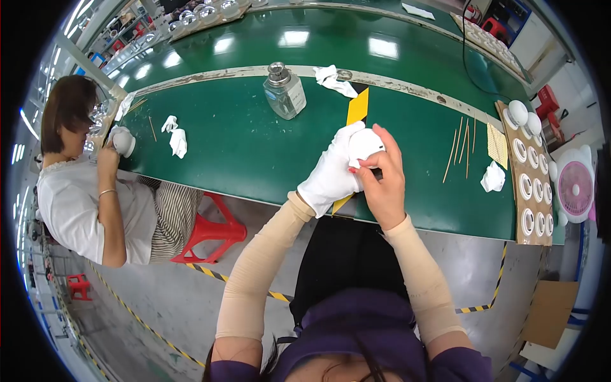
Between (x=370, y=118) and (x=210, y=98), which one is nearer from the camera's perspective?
(x=370, y=118)

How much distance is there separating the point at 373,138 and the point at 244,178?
242 mm

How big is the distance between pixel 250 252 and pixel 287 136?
224 millimetres

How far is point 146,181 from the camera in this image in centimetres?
62.2

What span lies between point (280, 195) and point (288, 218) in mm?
70

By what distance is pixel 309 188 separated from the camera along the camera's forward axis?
29.5 centimetres

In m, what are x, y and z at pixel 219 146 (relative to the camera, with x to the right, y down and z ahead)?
(-0.200, -0.101, 0.379)

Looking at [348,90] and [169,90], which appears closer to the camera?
[348,90]

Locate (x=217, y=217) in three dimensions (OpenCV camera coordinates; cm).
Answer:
(-62.5, 15.7, 118.5)

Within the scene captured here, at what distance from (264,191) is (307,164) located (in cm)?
9.2

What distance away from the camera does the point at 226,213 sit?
962 mm

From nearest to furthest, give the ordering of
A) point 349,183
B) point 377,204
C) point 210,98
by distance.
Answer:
point 377,204, point 349,183, point 210,98

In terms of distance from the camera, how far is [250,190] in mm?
354

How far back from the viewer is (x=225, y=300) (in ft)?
0.851

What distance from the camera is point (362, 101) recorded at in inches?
14.63

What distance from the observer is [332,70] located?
14.89 inches

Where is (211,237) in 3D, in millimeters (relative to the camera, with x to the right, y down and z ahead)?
(-506, 217, 879)

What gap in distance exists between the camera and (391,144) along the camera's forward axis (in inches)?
10.28

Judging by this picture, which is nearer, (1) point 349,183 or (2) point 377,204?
(2) point 377,204

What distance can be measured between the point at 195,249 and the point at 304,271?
3.112ft

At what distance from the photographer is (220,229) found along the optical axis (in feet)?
2.913

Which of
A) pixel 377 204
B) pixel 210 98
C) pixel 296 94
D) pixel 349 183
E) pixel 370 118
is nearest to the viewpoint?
pixel 377 204

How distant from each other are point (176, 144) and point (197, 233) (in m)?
0.482
